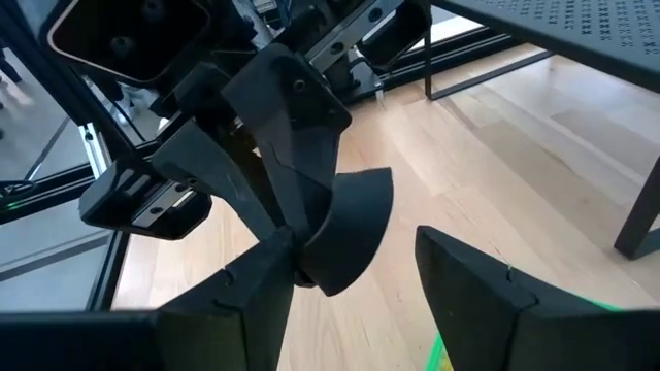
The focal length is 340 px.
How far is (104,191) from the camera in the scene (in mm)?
156

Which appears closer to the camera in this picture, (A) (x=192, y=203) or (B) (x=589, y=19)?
(A) (x=192, y=203)

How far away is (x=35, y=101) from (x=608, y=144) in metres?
4.631

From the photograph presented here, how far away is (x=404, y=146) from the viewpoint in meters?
0.441

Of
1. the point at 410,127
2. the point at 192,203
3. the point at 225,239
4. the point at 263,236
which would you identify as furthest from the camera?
the point at 410,127

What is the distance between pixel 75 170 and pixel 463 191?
608 millimetres

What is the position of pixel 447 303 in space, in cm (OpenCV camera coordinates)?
(3.0, 3.1, 8.6)

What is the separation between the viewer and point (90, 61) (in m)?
0.118

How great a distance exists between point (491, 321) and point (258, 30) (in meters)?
0.139

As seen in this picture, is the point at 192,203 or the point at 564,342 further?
the point at 192,203

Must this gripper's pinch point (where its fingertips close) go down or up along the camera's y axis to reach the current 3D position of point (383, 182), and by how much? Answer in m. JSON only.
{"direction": "up", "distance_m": 0.019}

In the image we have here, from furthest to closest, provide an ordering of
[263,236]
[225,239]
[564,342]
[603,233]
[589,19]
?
[225,239] → [603,233] → [589,19] → [263,236] → [564,342]

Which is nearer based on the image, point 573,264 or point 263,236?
point 263,236

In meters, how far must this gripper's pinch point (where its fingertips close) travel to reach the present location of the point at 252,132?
0.057

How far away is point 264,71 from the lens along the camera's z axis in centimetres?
12.2

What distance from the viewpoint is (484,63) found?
0.540 m

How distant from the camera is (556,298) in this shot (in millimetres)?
64

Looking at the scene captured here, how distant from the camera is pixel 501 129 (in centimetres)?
42.2

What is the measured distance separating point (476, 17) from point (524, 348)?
35.2cm

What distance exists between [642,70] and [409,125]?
0.912 ft

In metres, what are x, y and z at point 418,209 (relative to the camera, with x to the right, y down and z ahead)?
(0.096, 0.028, 0.361)

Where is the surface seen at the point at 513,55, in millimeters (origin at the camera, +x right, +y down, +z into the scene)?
(298, -208, 538)

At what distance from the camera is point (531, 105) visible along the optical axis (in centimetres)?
44.0

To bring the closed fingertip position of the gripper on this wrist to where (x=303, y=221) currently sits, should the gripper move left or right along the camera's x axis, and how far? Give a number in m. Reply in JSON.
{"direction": "left", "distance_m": 0.019}

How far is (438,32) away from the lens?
62.5cm

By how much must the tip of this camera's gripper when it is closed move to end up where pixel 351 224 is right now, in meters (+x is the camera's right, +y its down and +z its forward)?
(-0.003, -0.005, 0.002)
